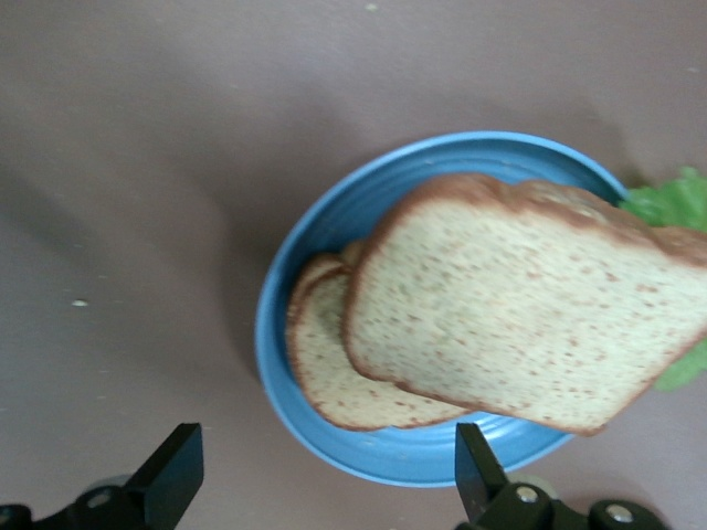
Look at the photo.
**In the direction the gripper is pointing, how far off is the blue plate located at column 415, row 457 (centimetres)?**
8.4 cm.

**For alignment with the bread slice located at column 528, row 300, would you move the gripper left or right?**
Right.

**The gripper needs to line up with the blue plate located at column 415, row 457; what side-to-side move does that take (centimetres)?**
Right: 4.5 cm.

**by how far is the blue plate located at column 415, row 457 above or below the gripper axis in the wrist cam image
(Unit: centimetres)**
Down: 5.7 cm.

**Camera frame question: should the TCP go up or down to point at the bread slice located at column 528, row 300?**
Up.

